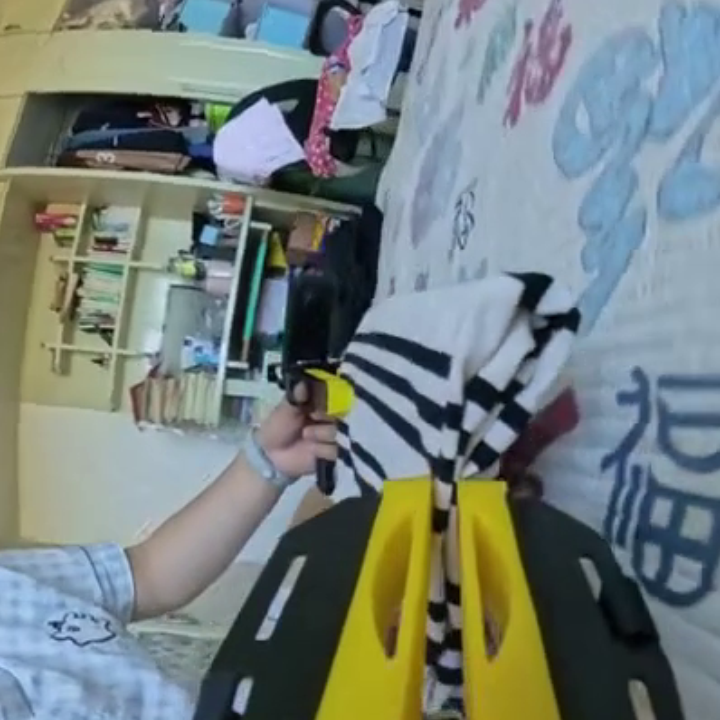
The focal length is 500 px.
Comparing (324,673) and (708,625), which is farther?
(708,625)

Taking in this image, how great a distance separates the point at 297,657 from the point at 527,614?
0.125ft

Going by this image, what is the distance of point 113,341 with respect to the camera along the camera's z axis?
279.5 centimetres

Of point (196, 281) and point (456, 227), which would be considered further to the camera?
point (196, 281)

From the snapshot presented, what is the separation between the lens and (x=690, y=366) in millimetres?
151

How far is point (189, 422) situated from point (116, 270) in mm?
1003

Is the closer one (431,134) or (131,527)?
(431,134)

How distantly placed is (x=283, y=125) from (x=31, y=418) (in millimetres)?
2223

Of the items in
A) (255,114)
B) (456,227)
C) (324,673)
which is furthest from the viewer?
(255,114)

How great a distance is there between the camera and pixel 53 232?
278.8 centimetres

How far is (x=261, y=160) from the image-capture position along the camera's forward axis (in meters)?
1.873

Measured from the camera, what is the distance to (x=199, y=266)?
8.854 feet

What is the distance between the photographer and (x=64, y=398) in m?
2.829

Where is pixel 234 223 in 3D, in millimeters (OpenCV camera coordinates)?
(-643, -709, 2598)

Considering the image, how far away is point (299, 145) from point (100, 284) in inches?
61.62

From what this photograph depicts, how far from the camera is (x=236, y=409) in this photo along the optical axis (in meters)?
2.678

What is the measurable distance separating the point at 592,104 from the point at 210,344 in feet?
8.488

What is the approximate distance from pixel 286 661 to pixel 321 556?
0.025 meters

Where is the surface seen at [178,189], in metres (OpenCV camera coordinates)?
(-0.908, -0.876, 2.483)

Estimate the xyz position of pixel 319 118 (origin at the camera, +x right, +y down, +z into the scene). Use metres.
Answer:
(-0.163, -0.867, 1.775)

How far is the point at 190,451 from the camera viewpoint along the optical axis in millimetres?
2832

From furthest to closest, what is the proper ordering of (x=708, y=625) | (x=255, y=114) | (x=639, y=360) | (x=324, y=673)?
(x=255, y=114)
(x=639, y=360)
(x=708, y=625)
(x=324, y=673)

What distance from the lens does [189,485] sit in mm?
2829
